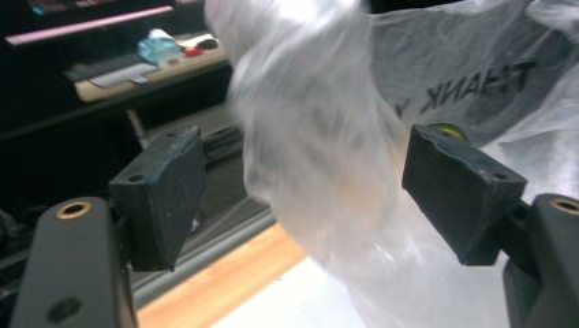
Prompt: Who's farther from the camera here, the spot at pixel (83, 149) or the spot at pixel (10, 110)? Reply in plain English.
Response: The spot at pixel (83, 149), I'd say.

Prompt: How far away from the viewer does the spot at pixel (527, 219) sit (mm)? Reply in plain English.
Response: I'd say 70mm.

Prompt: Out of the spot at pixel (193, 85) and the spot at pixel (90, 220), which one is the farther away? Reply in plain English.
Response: The spot at pixel (193, 85) is further.

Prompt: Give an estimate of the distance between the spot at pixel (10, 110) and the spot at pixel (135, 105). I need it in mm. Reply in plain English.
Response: That's roughly 672mm.

